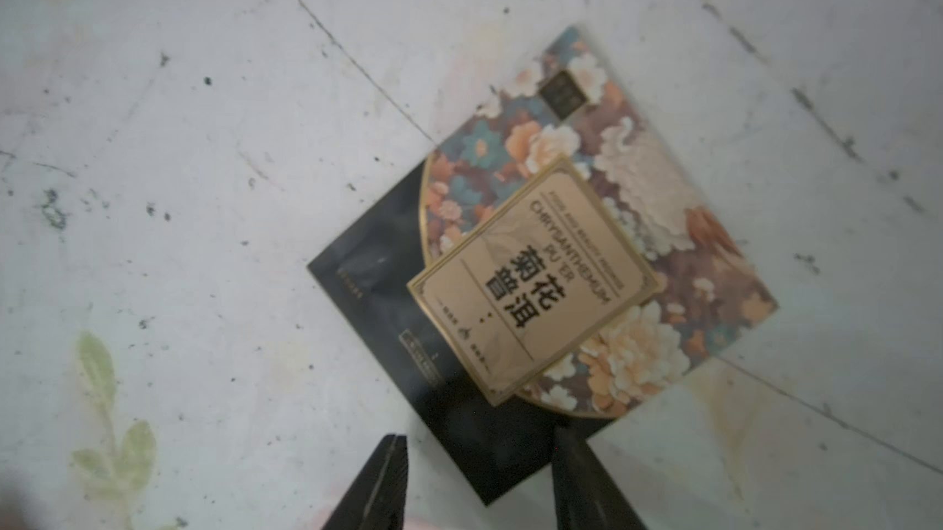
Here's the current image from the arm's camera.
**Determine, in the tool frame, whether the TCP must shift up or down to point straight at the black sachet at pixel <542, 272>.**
In the gripper frame, pointing straight at the black sachet at pixel <542, 272> requires the gripper to move up.

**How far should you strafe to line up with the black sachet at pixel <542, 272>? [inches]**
The lateral offset of the black sachet at pixel <542, 272> from the gripper fingertips is 0.7 in to the right.

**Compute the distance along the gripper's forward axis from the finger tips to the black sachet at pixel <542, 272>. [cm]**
For the fingertips to be even with the black sachet at pixel <542, 272>, the arm must advance 2.0 cm.

